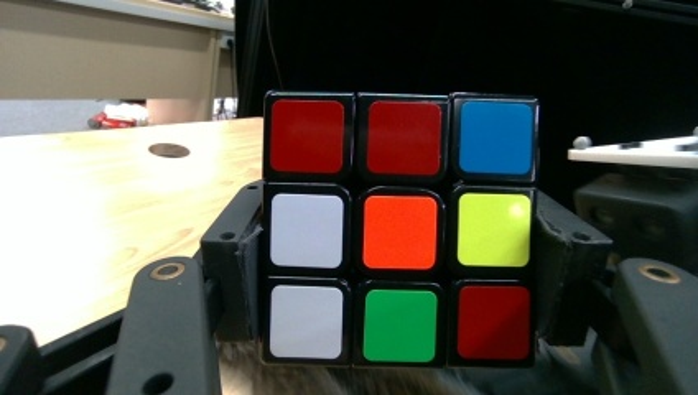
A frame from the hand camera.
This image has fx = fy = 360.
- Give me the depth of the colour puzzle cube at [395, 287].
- 8.5 centimeters
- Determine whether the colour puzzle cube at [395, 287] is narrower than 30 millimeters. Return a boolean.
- false
